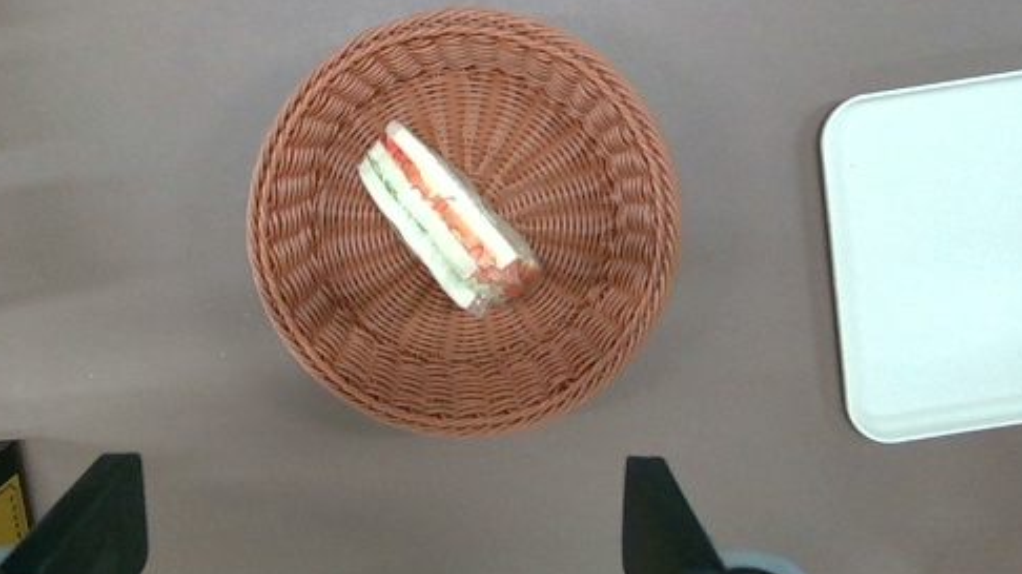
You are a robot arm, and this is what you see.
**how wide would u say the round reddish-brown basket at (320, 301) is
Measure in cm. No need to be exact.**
It measures about 29 centimeters.

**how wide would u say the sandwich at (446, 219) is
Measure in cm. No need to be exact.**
It measures about 5 centimeters.

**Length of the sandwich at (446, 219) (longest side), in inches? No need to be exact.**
Maybe 5 inches.

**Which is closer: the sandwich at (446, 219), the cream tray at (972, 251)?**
The sandwich is in front.

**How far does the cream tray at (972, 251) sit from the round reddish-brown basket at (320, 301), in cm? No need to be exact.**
approx 49 centimeters

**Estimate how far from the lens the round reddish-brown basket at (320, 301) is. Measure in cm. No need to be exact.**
Depth: 60 centimeters.

